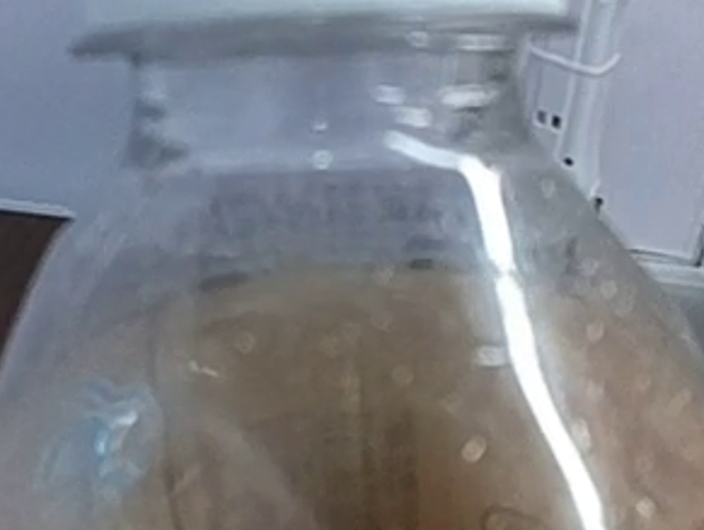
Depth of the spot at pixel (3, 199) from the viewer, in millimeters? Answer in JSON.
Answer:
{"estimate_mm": 785}
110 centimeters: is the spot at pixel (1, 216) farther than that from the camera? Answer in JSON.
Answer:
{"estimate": false}
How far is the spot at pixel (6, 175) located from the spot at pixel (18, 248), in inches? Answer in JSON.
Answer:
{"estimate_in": 5.2}
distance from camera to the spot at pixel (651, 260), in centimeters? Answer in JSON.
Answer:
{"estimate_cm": 79.6}
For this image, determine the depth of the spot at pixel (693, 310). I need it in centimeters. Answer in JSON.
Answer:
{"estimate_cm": 71.9}
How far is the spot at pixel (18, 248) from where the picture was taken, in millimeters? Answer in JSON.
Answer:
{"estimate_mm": 678}
